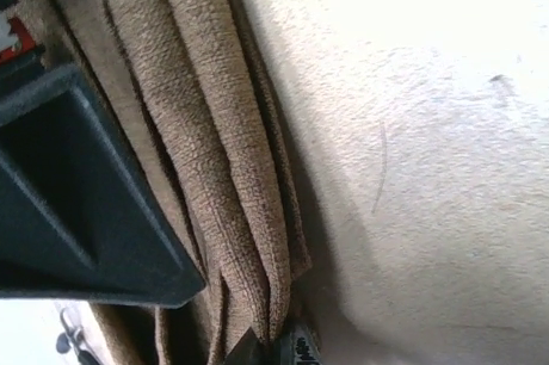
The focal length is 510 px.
find the forward offset of the cloth seen at (x=136, y=14) from the fingertips along the gripper's axis
A. 4.7 cm
B. 2.5 cm
C. 8.8 cm
D. 16.7 cm
Answer: A. 4.7 cm
How far should the hand move laterally to line up with the cloth seen at (x=136, y=14)?
A. 3.5 cm to the right
B. 3.5 cm to the left
Answer: B. 3.5 cm to the left
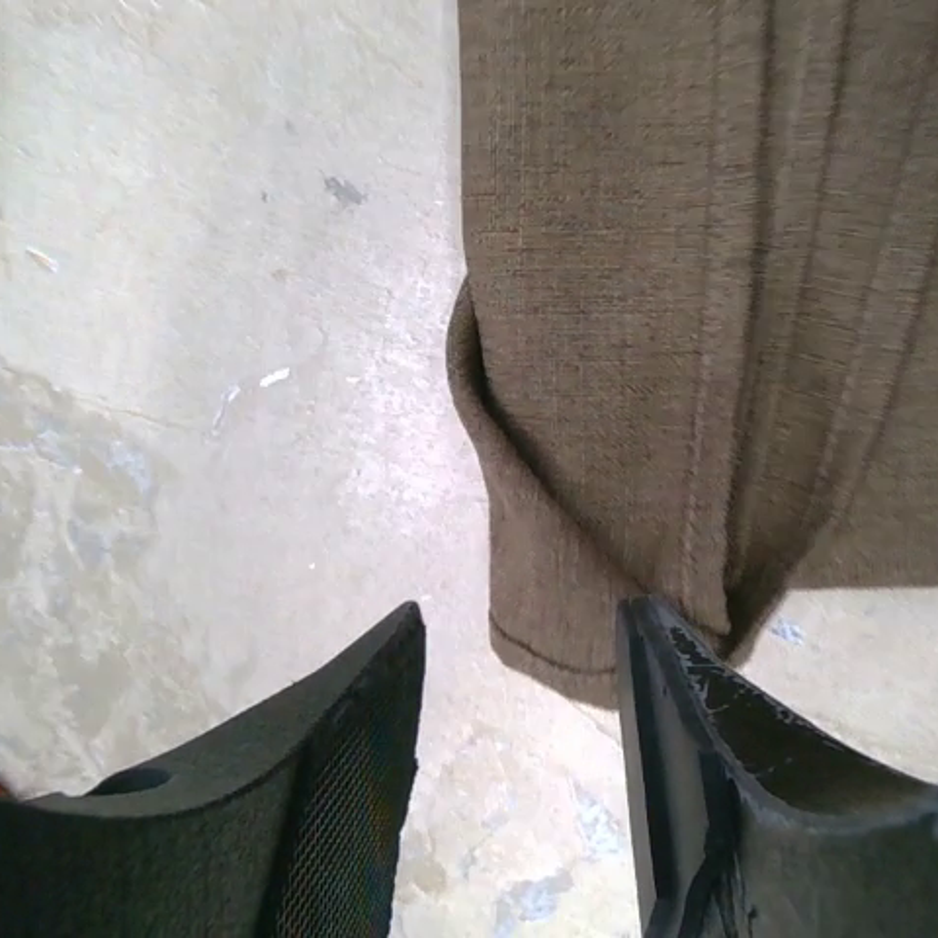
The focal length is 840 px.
find the forward offset of the cloth seen at (x=798, y=389) from the fingertips along the gripper's axis
A. 6.2 cm
B. 11.2 cm
C. 20.5 cm
Answer: A. 6.2 cm
How far should the hand move laterally to line up with the cloth seen at (x=798, y=389)?
A. 5.8 cm to the left
B. 5.8 cm to the right
Answer: B. 5.8 cm to the right
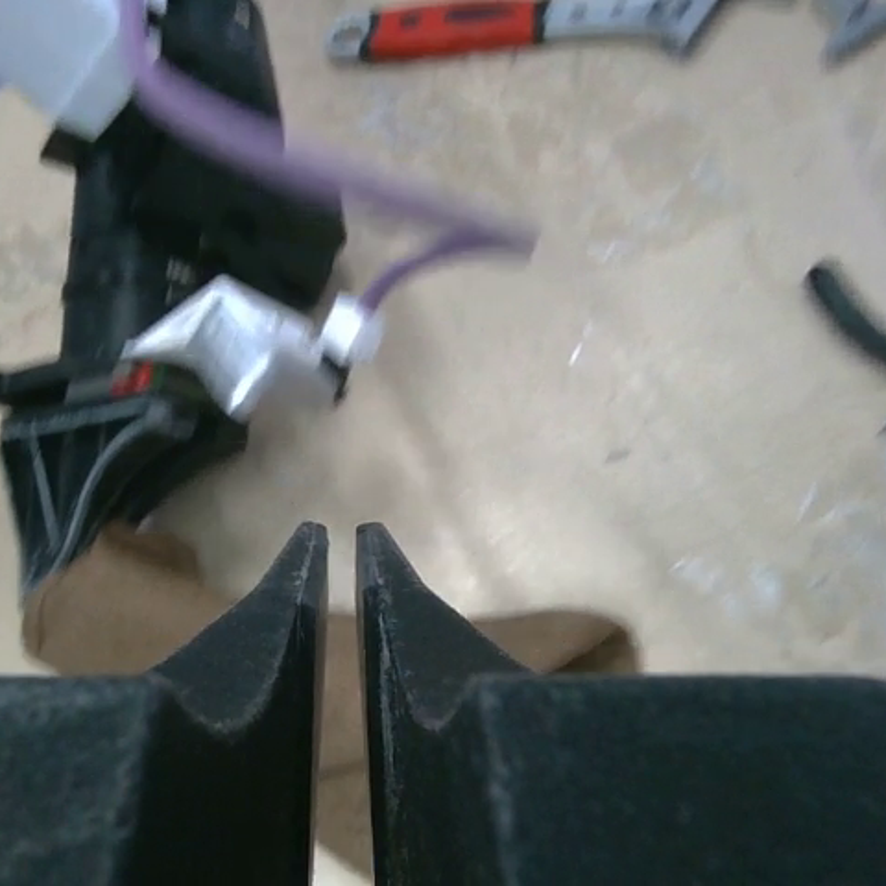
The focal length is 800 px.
find the forward offset of the brown napkin seen at (x=113, y=613) from the fingertips along the gripper's axis
A. 3.7 cm
B. 7.4 cm
Answer: B. 7.4 cm
How far should the hand move laterally to line up with the brown napkin seen at (x=113, y=613)?
A. 9.6 cm to the left
B. 9.6 cm to the right
Answer: A. 9.6 cm to the left
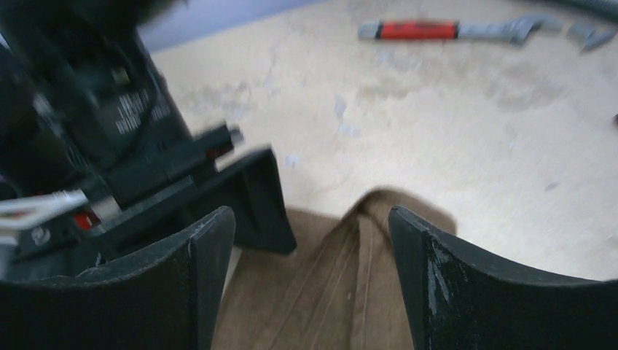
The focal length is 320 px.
find the forward offset of the wrench seen at (x=511, y=32) from the fingertips along the gripper's axis
A. 31.1 cm
B. 108.3 cm
C. 202.0 cm
D. 58.0 cm
Answer: A. 31.1 cm
How far should the hand move laterally to line up with the wrench seen at (x=511, y=32)?
A. 25.1 cm to the left
B. 25.1 cm to the right
Answer: B. 25.1 cm to the right
